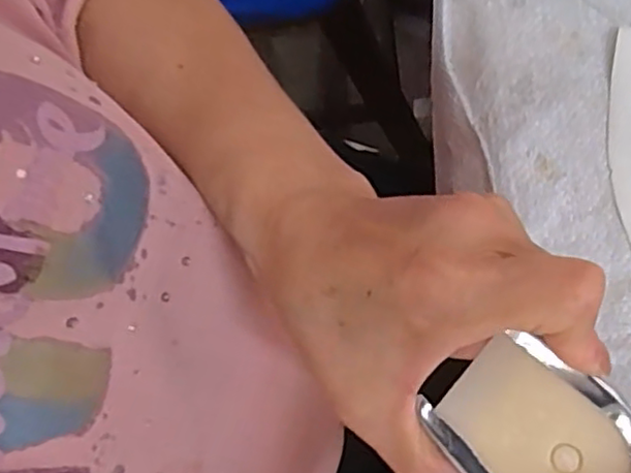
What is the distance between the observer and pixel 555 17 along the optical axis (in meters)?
0.332

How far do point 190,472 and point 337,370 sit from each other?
0.088 metres

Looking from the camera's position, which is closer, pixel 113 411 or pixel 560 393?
pixel 560 393

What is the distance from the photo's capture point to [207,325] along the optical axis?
27.5cm

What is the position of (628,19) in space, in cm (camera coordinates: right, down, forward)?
(16.0, -11.3, 32.0)

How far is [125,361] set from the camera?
249 millimetres

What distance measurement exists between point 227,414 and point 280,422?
33 mm

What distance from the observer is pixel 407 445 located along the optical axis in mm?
205

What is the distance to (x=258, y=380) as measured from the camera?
29.3 centimetres

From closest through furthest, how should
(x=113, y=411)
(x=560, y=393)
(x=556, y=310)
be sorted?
1. (x=556, y=310)
2. (x=560, y=393)
3. (x=113, y=411)

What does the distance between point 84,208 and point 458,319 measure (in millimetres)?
122

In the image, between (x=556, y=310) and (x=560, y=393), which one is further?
(x=560, y=393)

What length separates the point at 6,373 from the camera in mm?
222

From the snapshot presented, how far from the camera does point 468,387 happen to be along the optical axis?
205 mm

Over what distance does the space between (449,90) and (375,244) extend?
0.604ft

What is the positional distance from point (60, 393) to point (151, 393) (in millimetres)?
35

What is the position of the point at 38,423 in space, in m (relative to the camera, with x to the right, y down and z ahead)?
(-0.076, 0.055, 0.224)

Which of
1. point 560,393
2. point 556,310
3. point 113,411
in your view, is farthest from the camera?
point 113,411

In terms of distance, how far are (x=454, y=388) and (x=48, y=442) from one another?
0.395 feet

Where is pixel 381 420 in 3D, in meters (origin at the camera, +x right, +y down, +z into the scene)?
(0.021, 0.056, 0.206)

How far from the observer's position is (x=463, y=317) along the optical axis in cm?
17.5

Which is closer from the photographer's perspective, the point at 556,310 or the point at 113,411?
the point at 556,310

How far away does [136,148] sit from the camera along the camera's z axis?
25.0 centimetres
